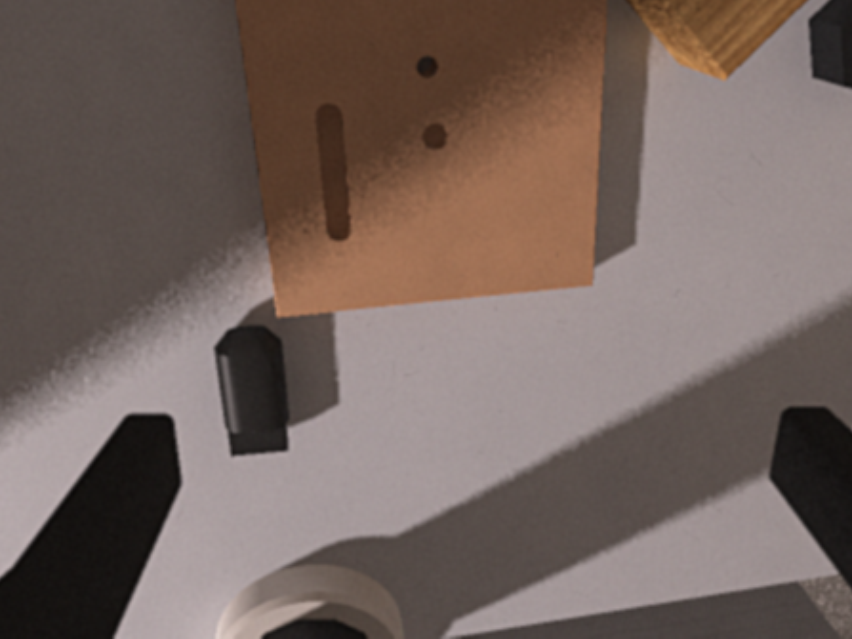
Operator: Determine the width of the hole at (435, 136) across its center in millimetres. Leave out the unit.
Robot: 9
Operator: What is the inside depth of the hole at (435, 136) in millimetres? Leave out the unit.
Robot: 5
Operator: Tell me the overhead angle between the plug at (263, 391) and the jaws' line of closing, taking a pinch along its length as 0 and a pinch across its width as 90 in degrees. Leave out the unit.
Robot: 89
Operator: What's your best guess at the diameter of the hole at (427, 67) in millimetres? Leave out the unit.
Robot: 7
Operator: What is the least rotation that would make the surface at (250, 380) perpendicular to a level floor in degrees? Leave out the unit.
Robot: 90
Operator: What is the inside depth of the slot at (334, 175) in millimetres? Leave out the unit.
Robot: 9
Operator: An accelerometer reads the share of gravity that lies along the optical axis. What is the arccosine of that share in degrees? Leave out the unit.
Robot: 28
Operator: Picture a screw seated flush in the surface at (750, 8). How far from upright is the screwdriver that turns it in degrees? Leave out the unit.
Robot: 0
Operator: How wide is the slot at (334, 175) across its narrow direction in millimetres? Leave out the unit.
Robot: 9
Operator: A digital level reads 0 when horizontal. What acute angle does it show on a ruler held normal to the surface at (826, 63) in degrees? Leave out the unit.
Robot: 0
